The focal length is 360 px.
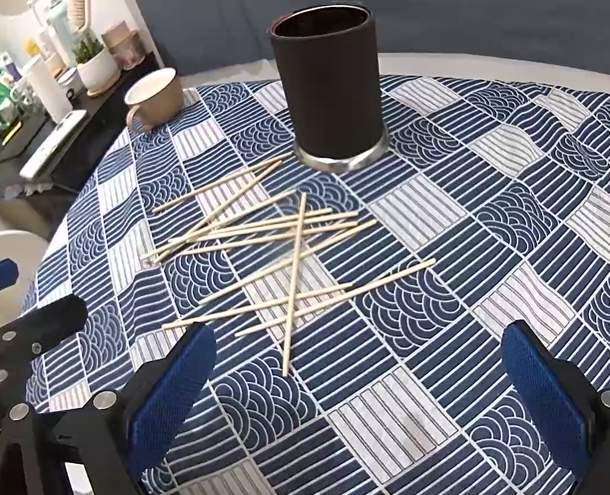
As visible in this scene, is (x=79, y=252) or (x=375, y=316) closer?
(x=375, y=316)

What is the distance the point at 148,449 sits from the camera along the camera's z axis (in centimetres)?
7.3

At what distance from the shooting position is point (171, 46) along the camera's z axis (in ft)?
1.96

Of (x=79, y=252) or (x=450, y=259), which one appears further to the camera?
(x=79, y=252)

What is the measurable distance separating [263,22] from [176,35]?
19.2cm

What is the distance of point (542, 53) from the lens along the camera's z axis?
413mm

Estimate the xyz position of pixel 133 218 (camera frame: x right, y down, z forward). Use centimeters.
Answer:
(-22.8, -3.5, 43.0)

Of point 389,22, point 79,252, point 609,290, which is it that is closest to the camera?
point 609,290

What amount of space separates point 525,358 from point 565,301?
23.2 cm

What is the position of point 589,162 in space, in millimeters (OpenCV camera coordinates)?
(336, -99, 315)

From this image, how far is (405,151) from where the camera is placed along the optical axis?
15.40 inches

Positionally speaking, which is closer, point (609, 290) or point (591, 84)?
point (609, 290)

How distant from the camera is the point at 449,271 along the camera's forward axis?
300 mm

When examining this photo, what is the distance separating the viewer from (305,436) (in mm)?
253

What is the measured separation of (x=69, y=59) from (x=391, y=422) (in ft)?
3.03

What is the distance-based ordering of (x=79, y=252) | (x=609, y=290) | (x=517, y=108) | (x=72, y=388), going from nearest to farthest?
1. (x=609, y=290)
2. (x=72, y=388)
3. (x=517, y=108)
4. (x=79, y=252)

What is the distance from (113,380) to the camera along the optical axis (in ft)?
1.03

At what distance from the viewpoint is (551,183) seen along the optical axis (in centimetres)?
32.1

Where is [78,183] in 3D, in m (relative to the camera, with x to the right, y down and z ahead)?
(-0.398, -0.102, 0.518)

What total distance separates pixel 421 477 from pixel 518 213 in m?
0.26

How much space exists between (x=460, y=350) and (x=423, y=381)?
40mm

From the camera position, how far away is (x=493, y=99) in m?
0.41

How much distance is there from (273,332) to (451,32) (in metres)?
0.50
